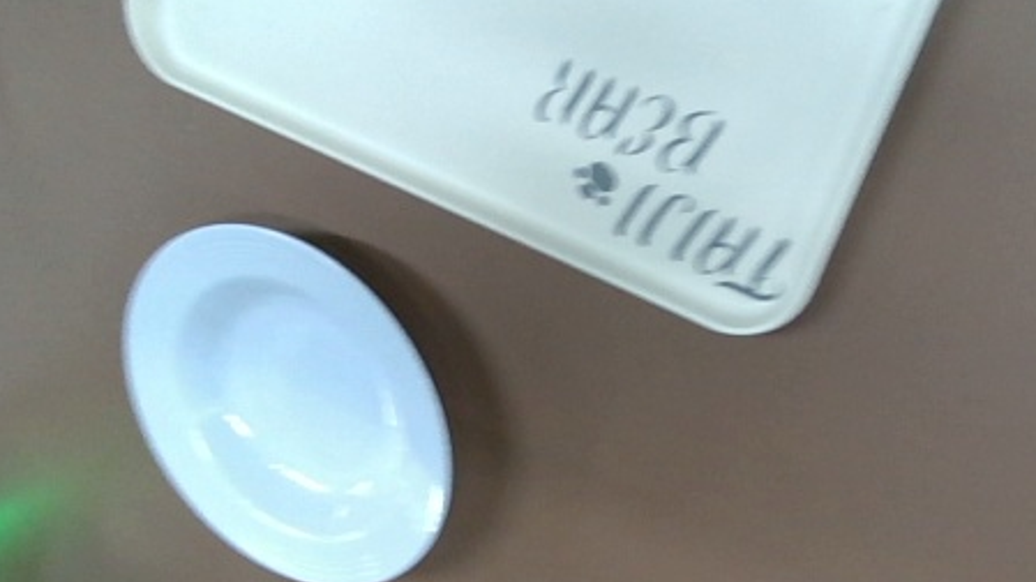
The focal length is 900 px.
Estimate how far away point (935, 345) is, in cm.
37.6
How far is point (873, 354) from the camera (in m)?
0.388
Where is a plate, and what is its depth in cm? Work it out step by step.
Pixel: (287, 409)
Endpoints: (146, 265), (428, 548)
Apparent span = sqrt((428 - 146)**2 + (548 - 265)**2) = 400 px
Physical span ~ 21.9 cm
Depth = focal length * physical span / apparent span = 900 * 21.9 / 400 = 49.3 cm
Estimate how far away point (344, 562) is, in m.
0.518
